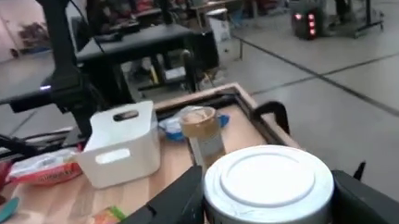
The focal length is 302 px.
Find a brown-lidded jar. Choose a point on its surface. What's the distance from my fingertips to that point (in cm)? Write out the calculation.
Where the fingertips would meet: at (269, 182), depth: about 10.9 cm
Brown-lidded jar: at (202, 135), depth: about 45.2 cm
Ahead = object depth - fingertip depth = 45.2 - 10.9 = 34.3 cm
Right of the fingertips: about -6.7 cm
Down from the fingertips: about -1.2 cm
Straight-line distance = sqrt(ahead^2 + right^2 + down^2) = sqrt(34.3^2 + (-6.7)^2 + (-1.2)^2) = 35.0 cm
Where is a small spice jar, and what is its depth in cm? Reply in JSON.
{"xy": [267, 211], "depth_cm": 8.7}
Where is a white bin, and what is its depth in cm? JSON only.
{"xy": [120, 144], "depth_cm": 50.7}
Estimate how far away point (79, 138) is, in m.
0.710
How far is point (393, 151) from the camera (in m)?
1.868
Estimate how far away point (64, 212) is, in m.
0.495
